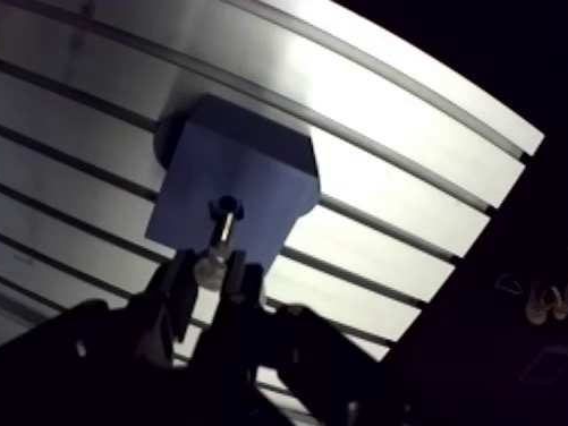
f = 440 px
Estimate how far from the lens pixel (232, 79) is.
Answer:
27.3 cm
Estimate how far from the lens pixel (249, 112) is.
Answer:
26.8 cm
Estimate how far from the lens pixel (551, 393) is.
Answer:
187.6 cm
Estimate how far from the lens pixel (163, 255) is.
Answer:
33.5 cm
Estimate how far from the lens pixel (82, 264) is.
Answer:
33.4 cm
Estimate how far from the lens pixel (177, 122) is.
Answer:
26.9 cm
